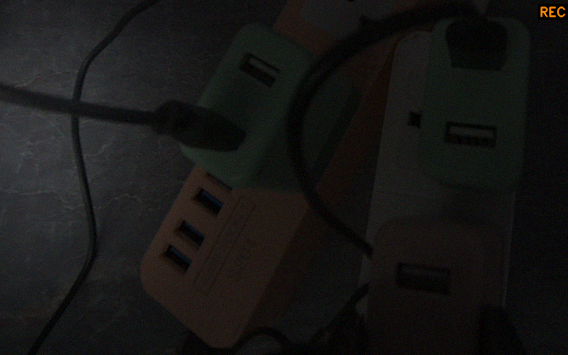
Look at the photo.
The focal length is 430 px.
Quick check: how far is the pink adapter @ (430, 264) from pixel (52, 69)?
24.1 centimetres
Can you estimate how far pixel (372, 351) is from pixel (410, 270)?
Roughly 1.6 centimetres in a straight line.
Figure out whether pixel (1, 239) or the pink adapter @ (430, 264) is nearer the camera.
It's the pink adapter @ (430, 264).
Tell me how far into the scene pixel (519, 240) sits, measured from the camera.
Looks like 15.6 centimetres.
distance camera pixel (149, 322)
It's 22.7 centimetres away.
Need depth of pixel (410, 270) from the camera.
Its depth is about 9.3 centimetres.
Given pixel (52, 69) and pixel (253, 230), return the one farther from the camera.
Pixel (52, 69) is more distant.
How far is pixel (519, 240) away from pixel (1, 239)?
About 24.5 centimetres.
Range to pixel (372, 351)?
The depth is 9.4 centimetres.
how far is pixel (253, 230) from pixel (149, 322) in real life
Best guess: 7.9 centimetres.
